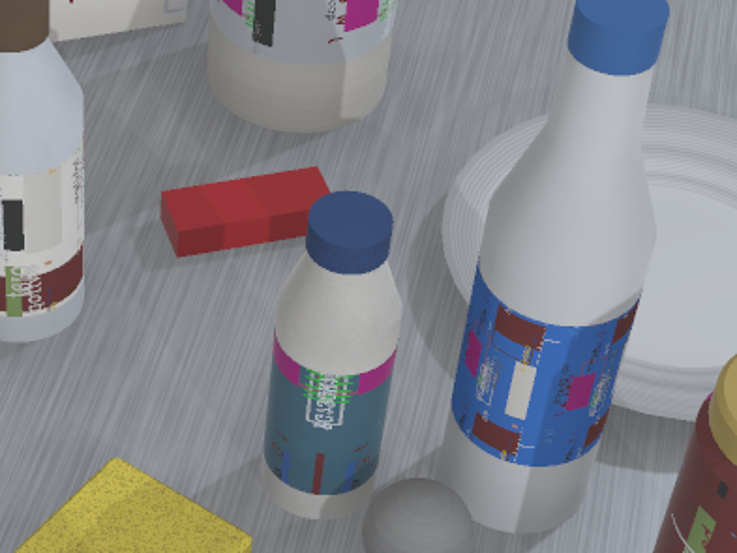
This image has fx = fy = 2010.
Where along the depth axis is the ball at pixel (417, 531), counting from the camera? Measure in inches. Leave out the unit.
29.1
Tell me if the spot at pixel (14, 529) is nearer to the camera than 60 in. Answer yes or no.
Yes.
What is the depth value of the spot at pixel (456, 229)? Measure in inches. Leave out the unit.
35.2
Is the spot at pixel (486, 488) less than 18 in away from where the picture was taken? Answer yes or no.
No.
